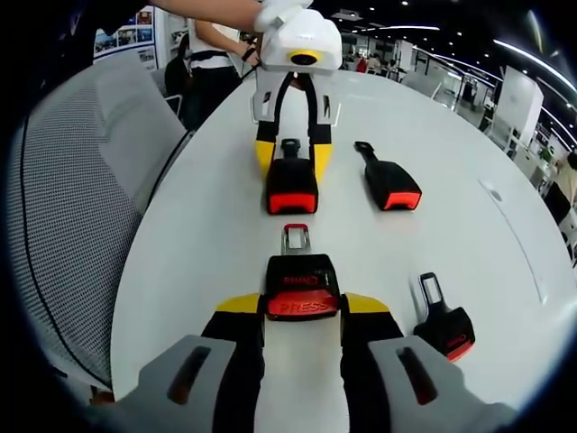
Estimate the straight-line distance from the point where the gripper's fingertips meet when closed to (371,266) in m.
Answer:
0.07

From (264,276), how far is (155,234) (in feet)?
0.45

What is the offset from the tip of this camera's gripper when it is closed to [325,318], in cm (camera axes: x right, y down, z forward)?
(1.9, 1.6, 0.0)

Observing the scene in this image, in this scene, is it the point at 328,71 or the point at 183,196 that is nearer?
the point at 328,71

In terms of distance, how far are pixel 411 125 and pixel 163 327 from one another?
1.966 feet

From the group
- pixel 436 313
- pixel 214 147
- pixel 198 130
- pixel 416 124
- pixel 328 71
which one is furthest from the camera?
pixel 416 124

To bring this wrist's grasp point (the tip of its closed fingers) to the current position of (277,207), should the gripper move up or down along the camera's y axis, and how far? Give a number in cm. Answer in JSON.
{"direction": "up", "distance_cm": 6.8}

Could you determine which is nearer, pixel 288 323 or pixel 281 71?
pixel 288 323

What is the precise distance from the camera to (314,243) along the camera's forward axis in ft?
0.56

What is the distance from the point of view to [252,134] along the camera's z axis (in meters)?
0.32

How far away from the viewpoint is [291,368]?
10.1 centimetres

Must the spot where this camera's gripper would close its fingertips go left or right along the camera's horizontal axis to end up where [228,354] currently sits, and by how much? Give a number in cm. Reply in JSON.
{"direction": "left", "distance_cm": 2.7}

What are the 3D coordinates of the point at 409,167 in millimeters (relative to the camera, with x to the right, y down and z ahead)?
(184, -76, 262)

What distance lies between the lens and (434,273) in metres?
0.13

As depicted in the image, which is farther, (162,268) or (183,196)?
(183,196)

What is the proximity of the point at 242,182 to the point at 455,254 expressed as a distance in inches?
10.68

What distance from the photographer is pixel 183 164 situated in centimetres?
26.2

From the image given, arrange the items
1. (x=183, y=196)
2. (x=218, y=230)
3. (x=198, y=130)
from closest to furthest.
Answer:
1. (x=218, y=230)
2. (x=183, y=196)
3. (x=198, y=130)

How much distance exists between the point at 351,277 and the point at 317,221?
65mm

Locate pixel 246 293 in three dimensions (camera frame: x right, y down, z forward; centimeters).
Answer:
(-3.9, 6.3, 13.9)

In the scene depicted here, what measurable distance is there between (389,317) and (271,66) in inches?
7.90

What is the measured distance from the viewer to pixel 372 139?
316 millimetres

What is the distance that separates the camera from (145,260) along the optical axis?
0.15 metres

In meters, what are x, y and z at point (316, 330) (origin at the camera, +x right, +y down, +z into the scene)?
(0.016, 0.084, 0.120)

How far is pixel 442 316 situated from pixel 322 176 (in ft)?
0.66

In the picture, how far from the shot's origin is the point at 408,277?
145 mm

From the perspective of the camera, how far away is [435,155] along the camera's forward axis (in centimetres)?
30.0
